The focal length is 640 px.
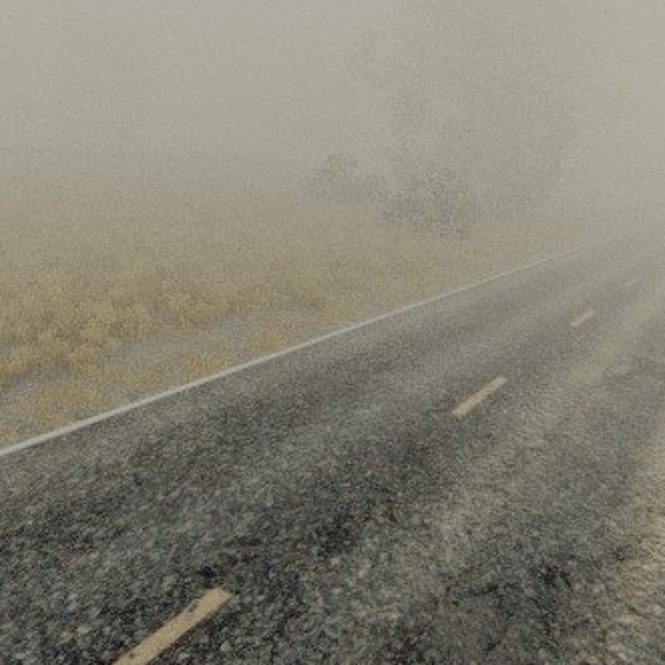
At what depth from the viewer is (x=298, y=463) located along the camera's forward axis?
8.10m

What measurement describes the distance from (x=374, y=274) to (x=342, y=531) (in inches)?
515

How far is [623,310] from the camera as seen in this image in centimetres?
1840

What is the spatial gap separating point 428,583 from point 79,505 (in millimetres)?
3595

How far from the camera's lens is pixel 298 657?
528 cm

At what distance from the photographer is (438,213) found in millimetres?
29230

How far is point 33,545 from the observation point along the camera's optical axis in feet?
20.2

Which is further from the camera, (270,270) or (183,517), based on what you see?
(270,270)

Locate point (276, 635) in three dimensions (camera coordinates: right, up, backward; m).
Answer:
(-0.46, -2.41, -5.46)

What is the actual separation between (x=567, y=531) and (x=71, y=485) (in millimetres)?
5503

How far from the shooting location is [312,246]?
74.2 ft

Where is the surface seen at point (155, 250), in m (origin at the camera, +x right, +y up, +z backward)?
(-5.41, 2.60, -19.45)

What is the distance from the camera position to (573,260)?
2677 cm

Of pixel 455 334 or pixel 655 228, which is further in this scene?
pixel 655 228

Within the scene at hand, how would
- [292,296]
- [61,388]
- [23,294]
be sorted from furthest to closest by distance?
[292,296], [23,294], [61,388]

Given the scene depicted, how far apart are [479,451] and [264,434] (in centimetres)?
293

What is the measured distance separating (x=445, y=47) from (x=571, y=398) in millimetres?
31345

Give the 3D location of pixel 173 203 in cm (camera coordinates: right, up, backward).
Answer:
(-734, 606, -2919)

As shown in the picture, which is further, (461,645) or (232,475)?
(232,475)

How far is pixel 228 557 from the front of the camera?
6275 mm

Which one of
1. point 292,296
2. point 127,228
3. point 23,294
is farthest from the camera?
point 127,228

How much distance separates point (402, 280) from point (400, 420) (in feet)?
35.5
